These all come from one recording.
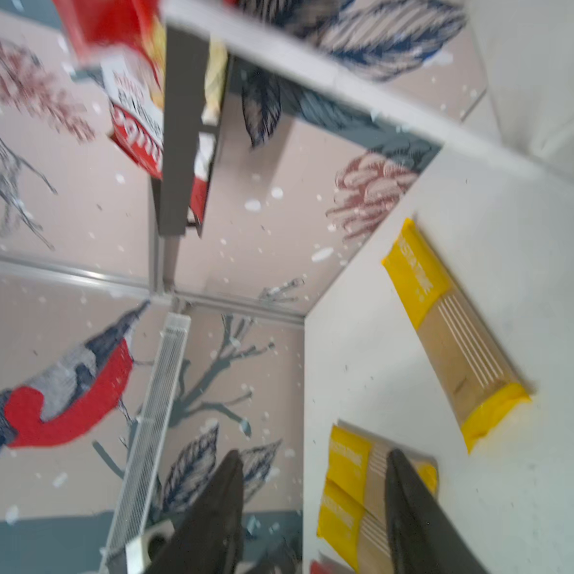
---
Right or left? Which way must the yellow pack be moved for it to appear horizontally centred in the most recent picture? Left.
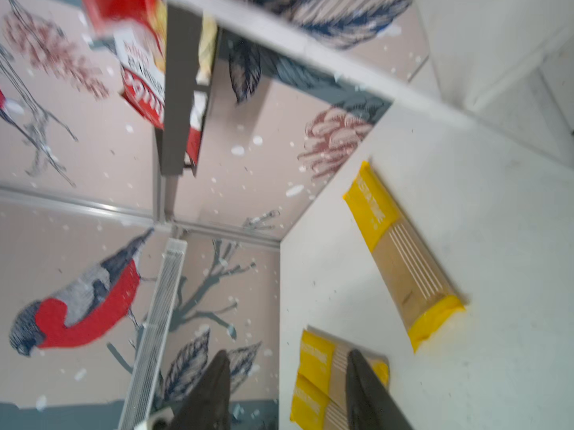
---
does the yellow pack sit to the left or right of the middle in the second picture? Right.
